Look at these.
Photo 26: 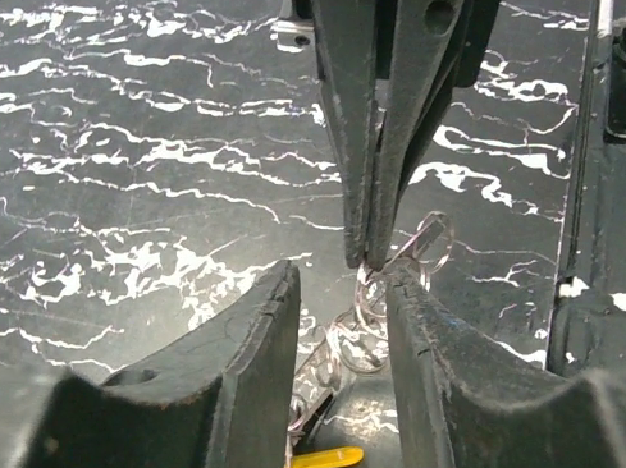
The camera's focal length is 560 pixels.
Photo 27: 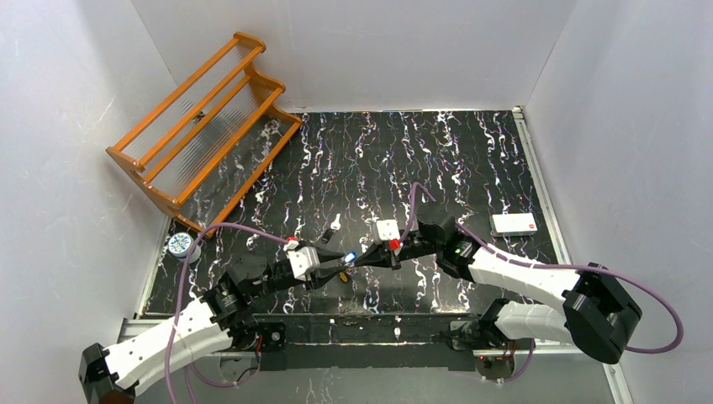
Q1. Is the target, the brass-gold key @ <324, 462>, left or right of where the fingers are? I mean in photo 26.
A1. Left

